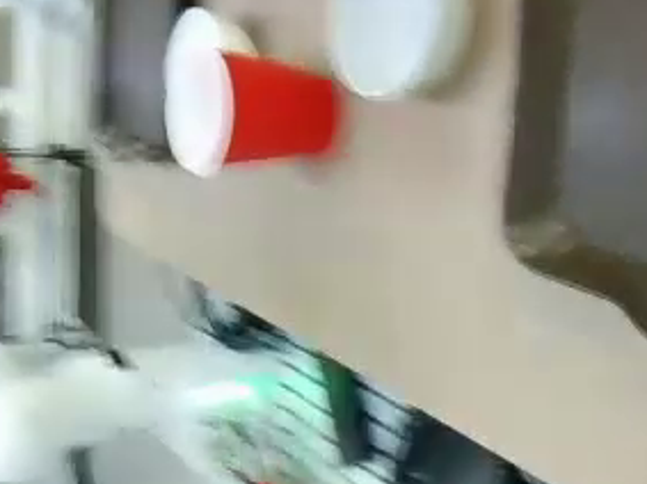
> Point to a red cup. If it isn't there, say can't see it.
(245, 106)
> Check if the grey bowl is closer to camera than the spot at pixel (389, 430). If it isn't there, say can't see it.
Yes.
